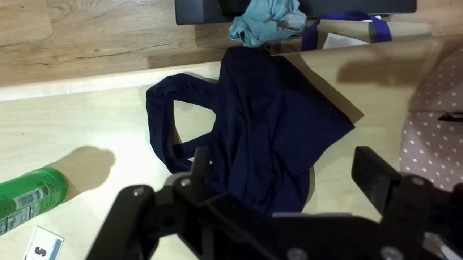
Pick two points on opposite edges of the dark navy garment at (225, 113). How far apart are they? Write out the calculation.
Actual size ≈ 24.8 cm
Edges: (166, 76), (311, 167)
Size in the image = √((311 - 166)² + (167 - 76)²) = 171 px
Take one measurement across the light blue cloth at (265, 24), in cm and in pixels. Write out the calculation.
Actual size ≈ 19.5 cm
Edges: (232, 24), (305, 24)
Size in the image = 305 - 232 = 73 px
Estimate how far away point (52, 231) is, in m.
0.44
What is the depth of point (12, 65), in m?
0.92
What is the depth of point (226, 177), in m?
0.37
